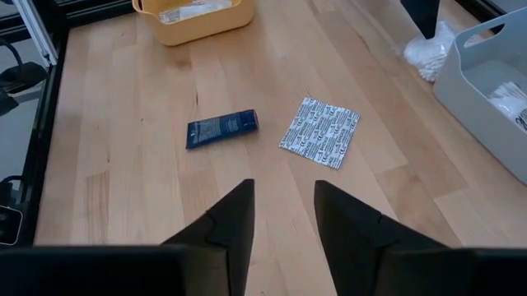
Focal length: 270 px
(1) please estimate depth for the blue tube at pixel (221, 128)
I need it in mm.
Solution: 359
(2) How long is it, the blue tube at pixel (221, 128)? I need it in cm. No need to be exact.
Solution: 10
